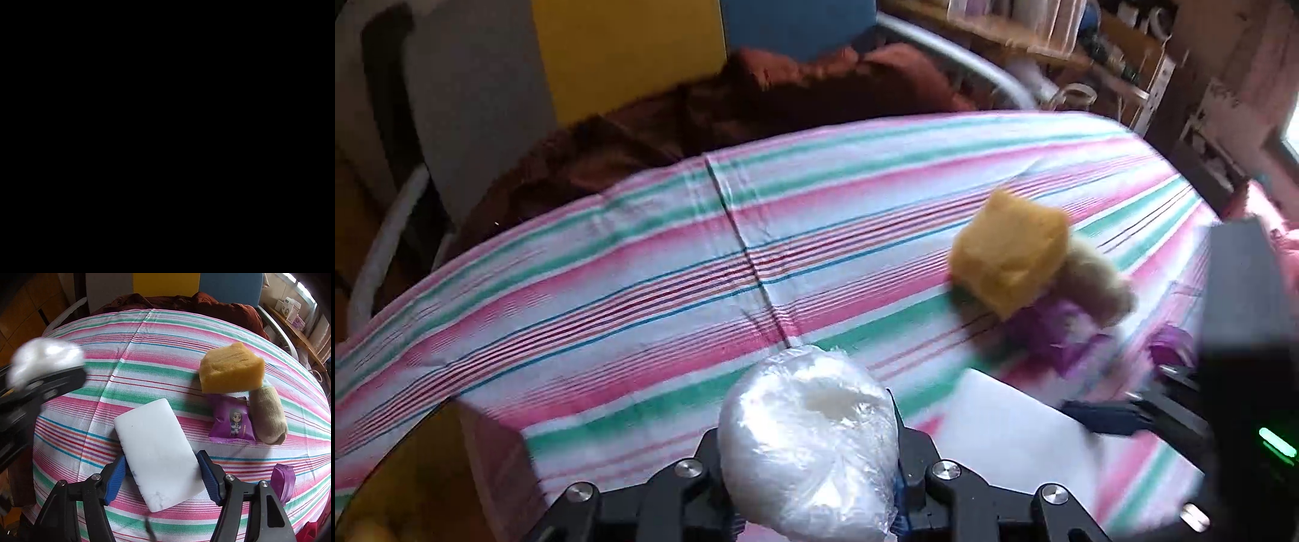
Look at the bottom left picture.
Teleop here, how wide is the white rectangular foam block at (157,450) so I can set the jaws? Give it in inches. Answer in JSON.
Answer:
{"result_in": 2.2}
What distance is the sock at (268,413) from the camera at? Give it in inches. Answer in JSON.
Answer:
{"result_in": 3.9}
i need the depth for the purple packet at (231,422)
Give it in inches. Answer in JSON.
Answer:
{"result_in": 4.1}
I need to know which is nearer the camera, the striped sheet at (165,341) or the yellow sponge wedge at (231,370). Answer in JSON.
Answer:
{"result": "yellow sponge wedge"}
